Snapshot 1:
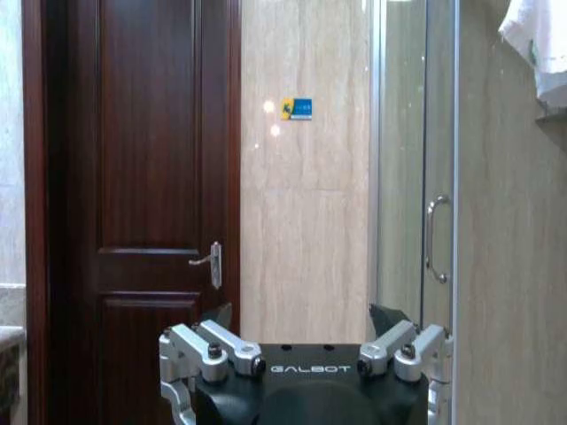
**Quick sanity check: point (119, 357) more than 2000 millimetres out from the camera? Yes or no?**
no

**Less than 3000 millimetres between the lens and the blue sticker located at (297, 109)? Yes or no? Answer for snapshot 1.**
yes

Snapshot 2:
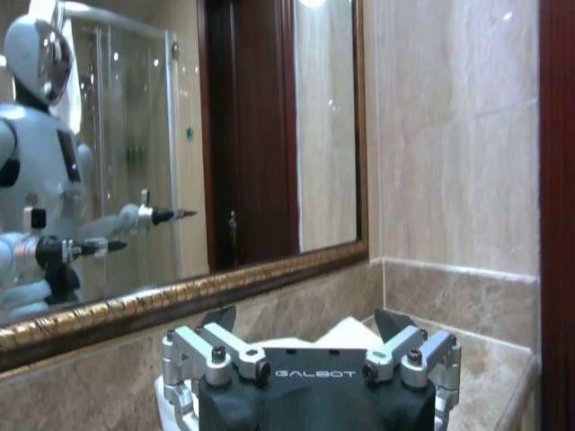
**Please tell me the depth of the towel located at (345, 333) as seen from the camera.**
about 692 millimetres

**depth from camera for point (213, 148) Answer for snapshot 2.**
about 1626 millimetres

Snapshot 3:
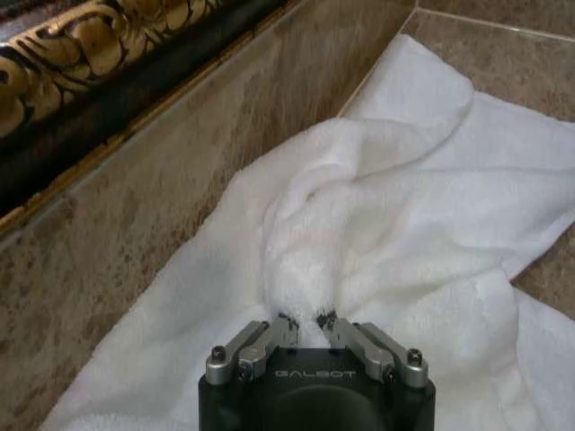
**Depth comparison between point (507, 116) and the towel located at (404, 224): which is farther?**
point (507, 116)

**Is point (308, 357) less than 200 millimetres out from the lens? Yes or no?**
yes

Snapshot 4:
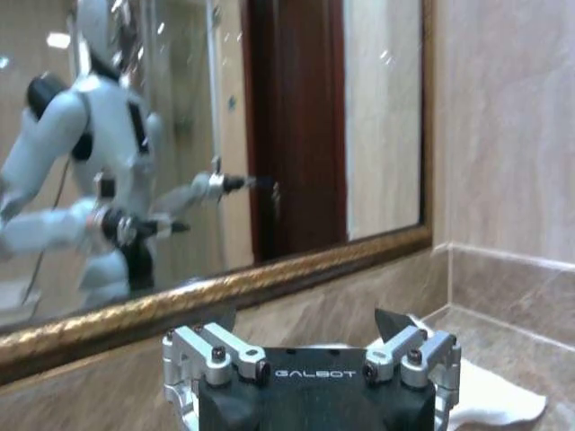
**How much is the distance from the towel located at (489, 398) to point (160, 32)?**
about 2519 millimetres

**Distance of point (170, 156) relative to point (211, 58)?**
about 759 millimetres

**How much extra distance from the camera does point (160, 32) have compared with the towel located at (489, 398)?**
about 1757 millimetres

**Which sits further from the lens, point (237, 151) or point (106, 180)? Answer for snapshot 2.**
point (106, 180)

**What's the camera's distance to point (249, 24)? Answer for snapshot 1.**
about 1148 millimetres

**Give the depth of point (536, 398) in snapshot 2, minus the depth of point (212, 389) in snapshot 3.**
520 millimetres

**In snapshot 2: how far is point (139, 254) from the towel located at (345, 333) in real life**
about 1756 millimetres

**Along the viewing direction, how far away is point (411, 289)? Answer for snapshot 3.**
about 191 millimetres

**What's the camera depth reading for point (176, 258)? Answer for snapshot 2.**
about 2018 millimetres

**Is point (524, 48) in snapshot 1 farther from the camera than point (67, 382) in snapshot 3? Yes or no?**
yes

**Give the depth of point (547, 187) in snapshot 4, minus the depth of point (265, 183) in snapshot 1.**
-565 millimetres

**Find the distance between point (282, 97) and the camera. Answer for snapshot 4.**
about 1444 millimetres

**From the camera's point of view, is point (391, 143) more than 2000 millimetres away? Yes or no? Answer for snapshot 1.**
no

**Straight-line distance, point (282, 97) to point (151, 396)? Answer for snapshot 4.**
about 1241 millimetres

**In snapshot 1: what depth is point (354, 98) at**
about 1164 millimetres

